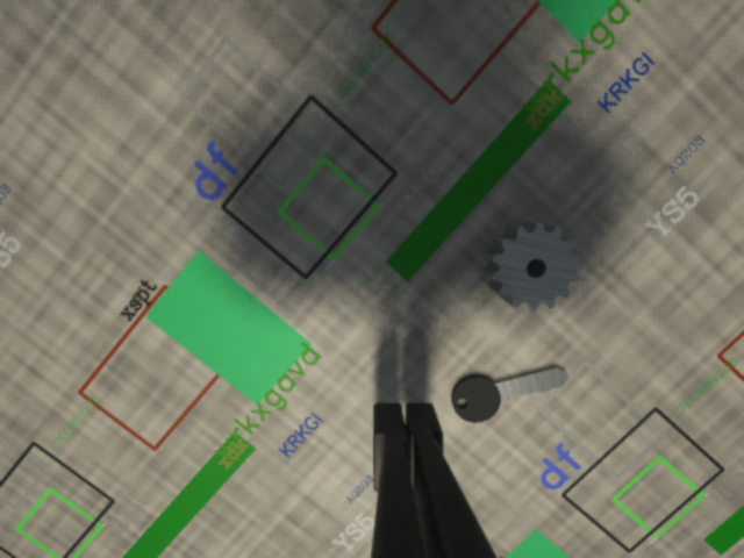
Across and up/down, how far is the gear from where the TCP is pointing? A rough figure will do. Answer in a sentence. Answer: Along its own axes, the gripper should go toward the gear by 5 centimeters to the right and 5 centimeters up.
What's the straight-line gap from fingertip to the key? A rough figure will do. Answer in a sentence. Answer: Right now, the key is 4 centimeters from the gripper tips.
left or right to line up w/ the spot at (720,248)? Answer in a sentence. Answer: From the hand's current position, the spot at (720,248) is to the right.
